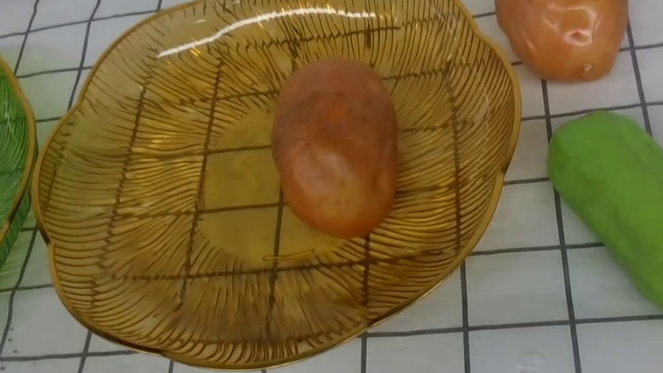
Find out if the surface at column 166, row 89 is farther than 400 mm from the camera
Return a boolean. True
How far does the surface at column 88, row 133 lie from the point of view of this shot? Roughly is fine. 46 cm
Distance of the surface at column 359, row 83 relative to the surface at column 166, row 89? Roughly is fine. 15 cm
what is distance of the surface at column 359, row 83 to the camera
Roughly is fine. 38 cm
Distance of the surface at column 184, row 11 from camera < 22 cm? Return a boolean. False
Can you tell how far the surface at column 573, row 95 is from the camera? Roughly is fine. 42 cm
